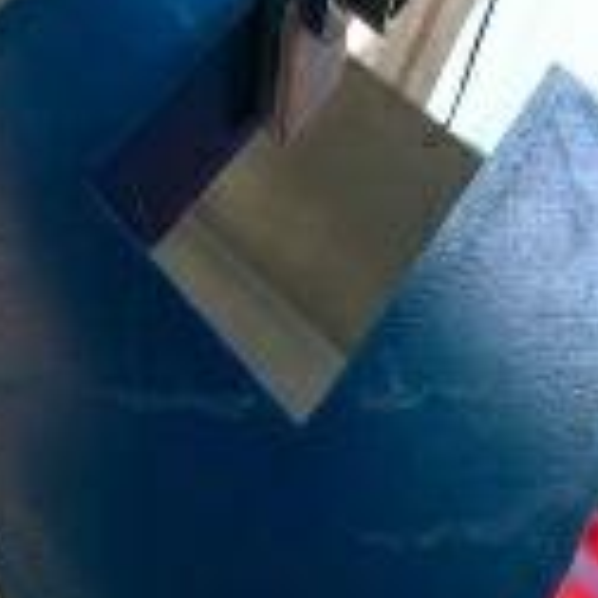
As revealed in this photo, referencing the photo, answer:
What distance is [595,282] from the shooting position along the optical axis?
10.7cm

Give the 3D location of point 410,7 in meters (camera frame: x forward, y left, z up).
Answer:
(0.609, -0.090, 0.179)

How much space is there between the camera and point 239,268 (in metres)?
0.58

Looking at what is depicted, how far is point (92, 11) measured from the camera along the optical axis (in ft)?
0.37

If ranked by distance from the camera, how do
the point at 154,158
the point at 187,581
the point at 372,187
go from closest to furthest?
1. the point at 187,581
2. the point at 154,158
3. the point at 372,187

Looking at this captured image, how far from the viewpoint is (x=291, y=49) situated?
116 millimetres

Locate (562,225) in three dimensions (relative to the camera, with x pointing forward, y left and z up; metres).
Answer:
(0.110, -0.036, 0.008)

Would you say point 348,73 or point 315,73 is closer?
point 315,73

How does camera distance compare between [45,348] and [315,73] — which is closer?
[45,348]

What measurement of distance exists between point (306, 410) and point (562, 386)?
37.9 centimetres

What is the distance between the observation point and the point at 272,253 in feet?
1.92

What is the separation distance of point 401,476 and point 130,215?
0.167 feet

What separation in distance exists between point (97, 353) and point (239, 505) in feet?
0.08

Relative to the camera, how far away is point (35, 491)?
3.43 inches

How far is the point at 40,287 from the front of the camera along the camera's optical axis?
9.6 centimetres

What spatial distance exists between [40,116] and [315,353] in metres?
0.45

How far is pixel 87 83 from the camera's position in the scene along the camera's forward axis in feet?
0.36

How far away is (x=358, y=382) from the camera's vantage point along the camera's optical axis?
0.10m

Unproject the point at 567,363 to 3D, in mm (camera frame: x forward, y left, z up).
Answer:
(102, -34, -6)

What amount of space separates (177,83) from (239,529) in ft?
0.17

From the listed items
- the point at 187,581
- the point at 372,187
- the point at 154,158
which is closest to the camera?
the point at 187,581
